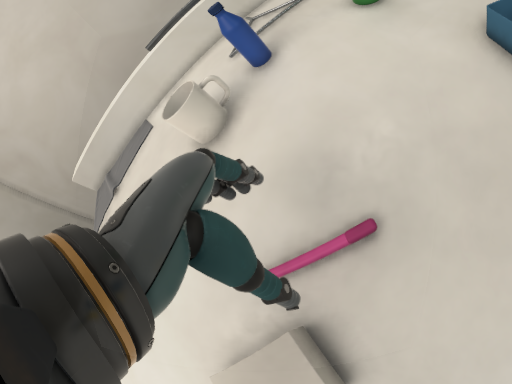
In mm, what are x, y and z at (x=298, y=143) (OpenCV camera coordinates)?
(57, -65, 300)

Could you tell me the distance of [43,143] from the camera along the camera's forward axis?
916 mm

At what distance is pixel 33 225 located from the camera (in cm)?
99.0

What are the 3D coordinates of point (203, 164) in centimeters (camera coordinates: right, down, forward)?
(-2.9, -1.5, 12.3)

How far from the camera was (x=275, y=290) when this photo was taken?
134 mm

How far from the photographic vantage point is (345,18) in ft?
1.098

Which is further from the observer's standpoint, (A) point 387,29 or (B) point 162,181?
(A) point 387,29

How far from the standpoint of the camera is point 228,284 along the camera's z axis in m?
0.114

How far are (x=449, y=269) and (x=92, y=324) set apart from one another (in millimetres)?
244

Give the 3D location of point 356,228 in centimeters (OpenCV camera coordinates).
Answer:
(9.7, 3.5, 20.5)

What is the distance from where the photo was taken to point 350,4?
34.2 cm

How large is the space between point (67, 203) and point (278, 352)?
177.0 cm

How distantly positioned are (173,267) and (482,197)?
258 mm

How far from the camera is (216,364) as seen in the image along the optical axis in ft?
0.814

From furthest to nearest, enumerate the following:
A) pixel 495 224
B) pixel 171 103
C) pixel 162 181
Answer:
pixel 171 103 → pixel 495 224 → pixel 162 181

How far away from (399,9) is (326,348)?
534 millimetres

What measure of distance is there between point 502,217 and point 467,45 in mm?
250

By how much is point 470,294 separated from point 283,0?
0.778 meters

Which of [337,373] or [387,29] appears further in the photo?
[387,29]

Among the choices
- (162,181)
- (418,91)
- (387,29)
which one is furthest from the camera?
(387,29)

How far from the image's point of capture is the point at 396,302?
0.167 metres

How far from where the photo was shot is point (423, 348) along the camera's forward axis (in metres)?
0.133
